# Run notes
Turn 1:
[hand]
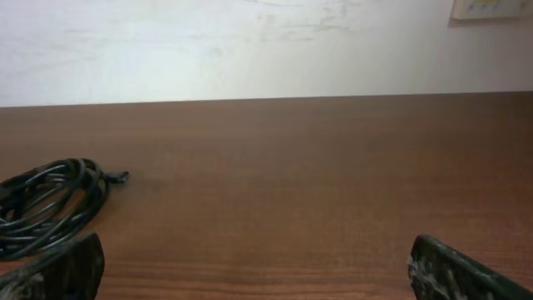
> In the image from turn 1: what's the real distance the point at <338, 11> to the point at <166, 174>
0.396 m
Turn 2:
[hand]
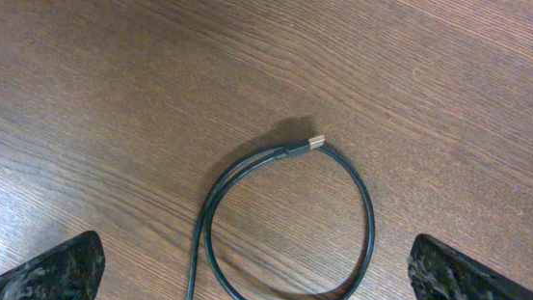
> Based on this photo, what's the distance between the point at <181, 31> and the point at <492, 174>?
0.288 m
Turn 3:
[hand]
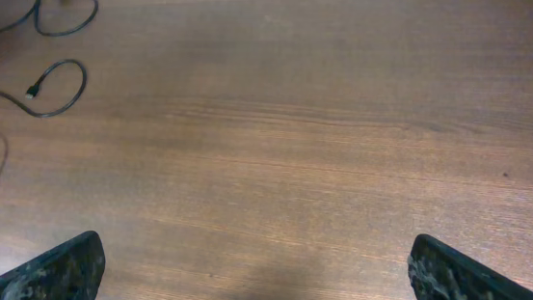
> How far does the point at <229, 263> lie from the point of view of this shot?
0.422 m
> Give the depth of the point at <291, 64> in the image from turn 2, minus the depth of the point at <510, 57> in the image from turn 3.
-0.205 m
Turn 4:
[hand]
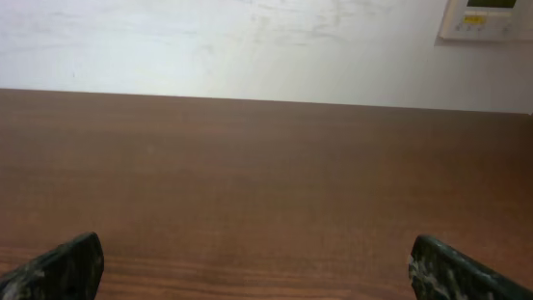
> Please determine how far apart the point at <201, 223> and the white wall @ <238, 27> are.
0.368 m
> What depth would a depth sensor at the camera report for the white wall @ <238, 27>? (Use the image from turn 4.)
0.550 m
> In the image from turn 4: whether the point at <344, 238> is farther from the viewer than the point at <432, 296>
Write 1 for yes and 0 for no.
1
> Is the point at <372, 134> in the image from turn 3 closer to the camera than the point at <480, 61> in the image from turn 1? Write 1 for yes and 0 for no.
1
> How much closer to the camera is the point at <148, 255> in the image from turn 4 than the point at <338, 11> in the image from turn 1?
0.245 m
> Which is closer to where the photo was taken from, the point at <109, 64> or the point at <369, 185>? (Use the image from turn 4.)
the point at <369, 185>
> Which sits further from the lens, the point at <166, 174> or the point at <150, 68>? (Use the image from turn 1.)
the point at <150, 68>
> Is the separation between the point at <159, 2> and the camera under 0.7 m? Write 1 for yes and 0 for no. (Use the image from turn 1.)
1
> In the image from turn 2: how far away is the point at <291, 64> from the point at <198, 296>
0.206 m
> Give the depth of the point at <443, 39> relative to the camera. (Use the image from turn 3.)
0.503 m
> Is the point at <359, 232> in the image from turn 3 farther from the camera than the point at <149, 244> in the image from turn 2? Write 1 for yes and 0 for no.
1
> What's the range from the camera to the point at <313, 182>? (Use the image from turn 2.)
0.259 m
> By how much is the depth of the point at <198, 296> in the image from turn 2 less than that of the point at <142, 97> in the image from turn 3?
0.306 m
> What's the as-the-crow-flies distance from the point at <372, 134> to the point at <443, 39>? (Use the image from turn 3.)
0.207 m
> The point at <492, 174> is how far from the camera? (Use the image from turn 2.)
0.262 m
